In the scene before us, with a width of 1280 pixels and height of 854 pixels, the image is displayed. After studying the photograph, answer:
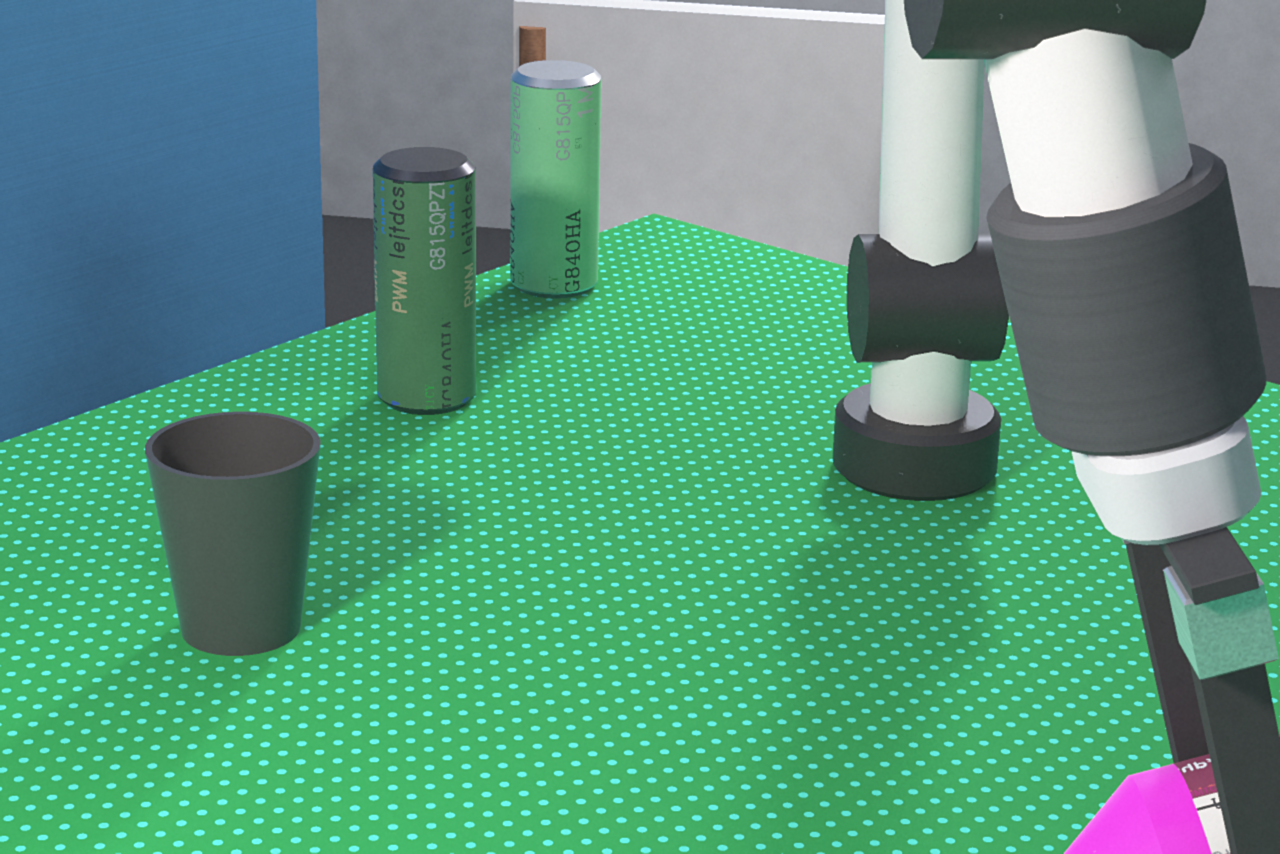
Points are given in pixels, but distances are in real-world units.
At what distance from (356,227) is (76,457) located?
331.4cm

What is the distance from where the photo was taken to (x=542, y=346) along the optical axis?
1.44 m

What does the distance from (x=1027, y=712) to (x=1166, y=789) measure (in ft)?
0.94

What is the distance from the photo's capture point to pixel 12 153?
166.4 centimetres

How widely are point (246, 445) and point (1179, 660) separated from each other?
1.548 ft

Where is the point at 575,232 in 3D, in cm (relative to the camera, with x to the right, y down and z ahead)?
(-3.8, -11.5, 149.7)

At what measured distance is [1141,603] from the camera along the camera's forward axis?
0.79 meters

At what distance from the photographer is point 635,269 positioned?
156.5 centimetres

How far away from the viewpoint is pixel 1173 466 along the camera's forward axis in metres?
0.69

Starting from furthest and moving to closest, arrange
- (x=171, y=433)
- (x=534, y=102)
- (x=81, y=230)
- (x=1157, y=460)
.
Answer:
(x=81, y=230)
(x=534, y=102)
(x=171, y=433)
(x=1157, y=460)

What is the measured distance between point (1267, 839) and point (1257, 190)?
3727 millimetres

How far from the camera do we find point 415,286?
1.31 metres

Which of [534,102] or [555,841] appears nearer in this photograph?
[555,841]

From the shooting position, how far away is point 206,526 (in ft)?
3.46

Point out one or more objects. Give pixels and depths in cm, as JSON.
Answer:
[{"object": "can", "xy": [425, 279], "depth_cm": 130.7}]

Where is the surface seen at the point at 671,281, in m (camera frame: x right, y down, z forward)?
(0.019, -0.089, 1.546)

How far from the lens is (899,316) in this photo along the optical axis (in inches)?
48.01

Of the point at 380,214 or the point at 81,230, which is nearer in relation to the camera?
the point at 380,214
